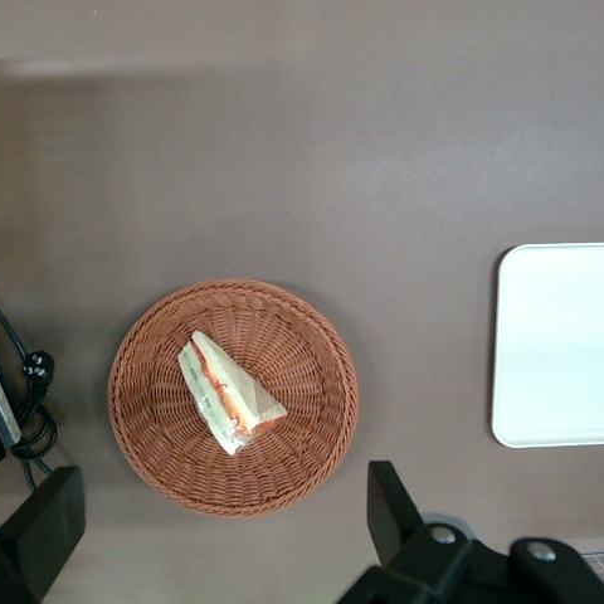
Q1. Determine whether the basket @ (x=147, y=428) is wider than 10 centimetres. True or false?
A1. True.

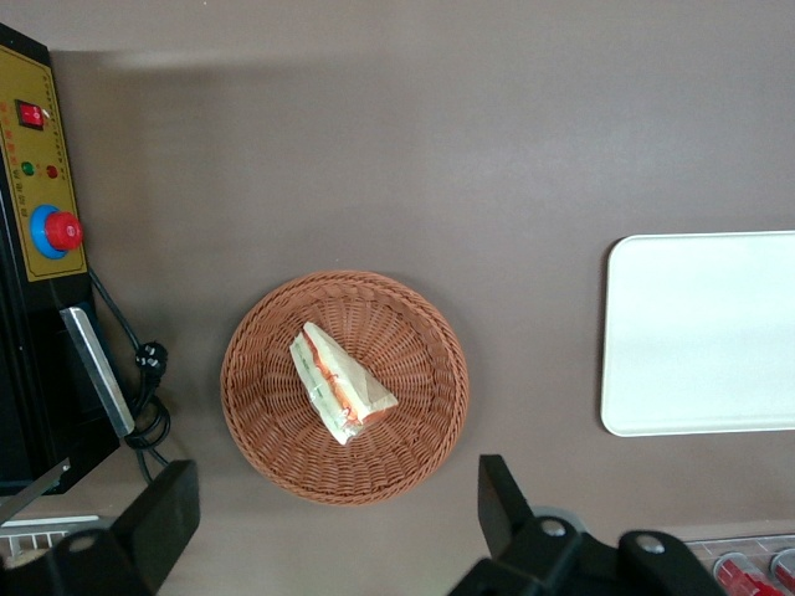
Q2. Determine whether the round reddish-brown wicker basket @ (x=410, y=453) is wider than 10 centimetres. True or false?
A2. True.

